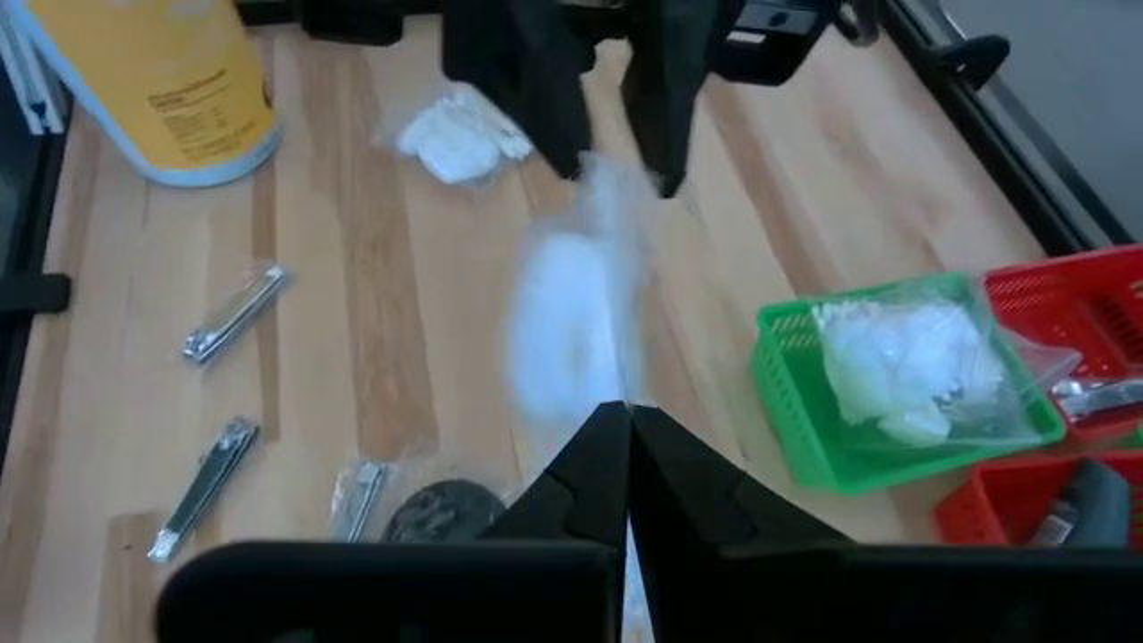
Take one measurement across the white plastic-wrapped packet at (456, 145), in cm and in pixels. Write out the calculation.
Real size ≈ 7.9 cm
Edges: (420, 109), (491, 180)
Size in the image = sqrt((491 - 420)^2 + (180 - 109)^2) = 100 px
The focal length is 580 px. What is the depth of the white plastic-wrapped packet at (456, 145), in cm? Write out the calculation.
Depth = focal length * real size / size in the image = 580 * 7.9 / 100 = 45.8 cm
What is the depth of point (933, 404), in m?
0.319
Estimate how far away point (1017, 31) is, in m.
2.179
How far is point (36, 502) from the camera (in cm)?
31.1
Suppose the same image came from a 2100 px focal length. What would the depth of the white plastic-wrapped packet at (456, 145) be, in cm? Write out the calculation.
Depth = focal length * real size / size in the image = 2100 * 7.9 / 100 = 165.9 cm
